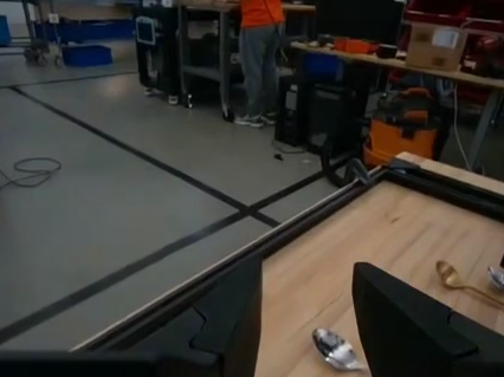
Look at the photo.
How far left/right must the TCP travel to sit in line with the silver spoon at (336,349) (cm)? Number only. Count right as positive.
4.5
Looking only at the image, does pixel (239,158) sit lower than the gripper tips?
no
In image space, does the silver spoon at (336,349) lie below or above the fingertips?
below
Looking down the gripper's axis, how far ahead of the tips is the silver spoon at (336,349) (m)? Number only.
0.212
